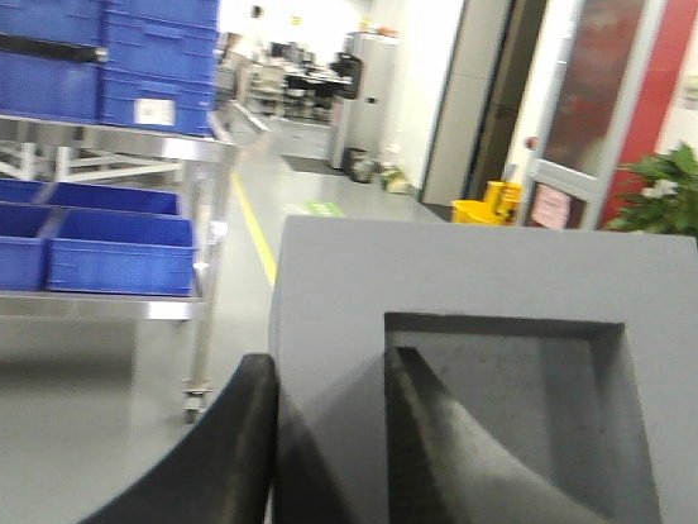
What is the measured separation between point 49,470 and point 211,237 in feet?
2.450

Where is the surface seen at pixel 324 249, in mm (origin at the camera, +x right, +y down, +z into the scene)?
(-5, -2, 132)

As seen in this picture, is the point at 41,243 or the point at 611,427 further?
the point at 41,243

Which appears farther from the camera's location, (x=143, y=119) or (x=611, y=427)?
(x=143, y=119)

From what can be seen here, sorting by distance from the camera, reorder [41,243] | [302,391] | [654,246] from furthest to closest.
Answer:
[41,243], [654,246], [302,391]

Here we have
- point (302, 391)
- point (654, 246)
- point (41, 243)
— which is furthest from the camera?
point (41, 243)

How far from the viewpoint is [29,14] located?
5.450 feet

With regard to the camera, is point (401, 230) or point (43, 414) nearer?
point (401, 230)

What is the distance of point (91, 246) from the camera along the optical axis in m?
1.780

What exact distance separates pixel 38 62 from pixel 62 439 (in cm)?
106.0

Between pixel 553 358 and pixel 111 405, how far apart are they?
205.2 cm

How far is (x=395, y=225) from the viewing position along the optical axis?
134 millimetres

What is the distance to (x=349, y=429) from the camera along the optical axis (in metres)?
0.115

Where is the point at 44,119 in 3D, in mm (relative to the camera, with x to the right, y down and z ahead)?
(-850, -398, 1710)

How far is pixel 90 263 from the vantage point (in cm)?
180.3

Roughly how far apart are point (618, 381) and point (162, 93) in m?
1.846

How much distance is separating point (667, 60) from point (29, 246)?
279.4cm

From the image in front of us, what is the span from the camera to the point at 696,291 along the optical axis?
0.139 metres

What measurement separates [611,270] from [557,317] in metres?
0.017

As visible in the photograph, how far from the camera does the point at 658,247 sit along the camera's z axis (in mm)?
141

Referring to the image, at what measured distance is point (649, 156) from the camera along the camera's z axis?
277.2cm

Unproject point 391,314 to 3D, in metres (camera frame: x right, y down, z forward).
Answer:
(0.009, 0.011, 0.127)

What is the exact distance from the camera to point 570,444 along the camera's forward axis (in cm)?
12.7
